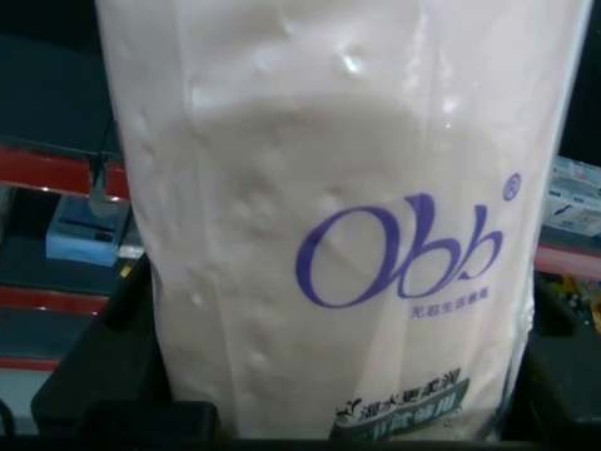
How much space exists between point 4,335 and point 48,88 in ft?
2.72

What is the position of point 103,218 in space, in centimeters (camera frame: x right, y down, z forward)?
(-35.7, -1.2, 73.0)

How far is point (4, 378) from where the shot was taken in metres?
1.01

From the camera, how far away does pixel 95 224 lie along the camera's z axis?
721 mm

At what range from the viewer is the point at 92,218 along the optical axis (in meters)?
0.72

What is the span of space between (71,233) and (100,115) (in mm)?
373

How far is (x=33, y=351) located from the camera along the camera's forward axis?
97.3 cm

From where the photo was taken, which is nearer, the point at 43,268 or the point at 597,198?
the point at 597,198

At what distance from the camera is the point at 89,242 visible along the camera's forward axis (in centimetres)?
70.5

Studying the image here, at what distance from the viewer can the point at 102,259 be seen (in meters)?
0.72

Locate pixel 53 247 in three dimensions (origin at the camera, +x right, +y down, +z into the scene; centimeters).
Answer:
(-43.0, 3.8, 69.9)

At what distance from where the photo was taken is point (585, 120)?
0.57 metres

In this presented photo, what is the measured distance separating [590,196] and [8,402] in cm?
127.8

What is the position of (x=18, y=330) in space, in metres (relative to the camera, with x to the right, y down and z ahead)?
(-0.688, 0.255, 0.975)

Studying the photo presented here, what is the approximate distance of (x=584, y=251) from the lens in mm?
529

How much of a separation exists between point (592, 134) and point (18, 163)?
0.70 m

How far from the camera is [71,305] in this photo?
0.71 metres

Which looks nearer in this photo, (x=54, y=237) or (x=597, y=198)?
(x=597, y=198)

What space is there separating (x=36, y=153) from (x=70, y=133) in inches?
1.39

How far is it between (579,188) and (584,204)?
0.086ft
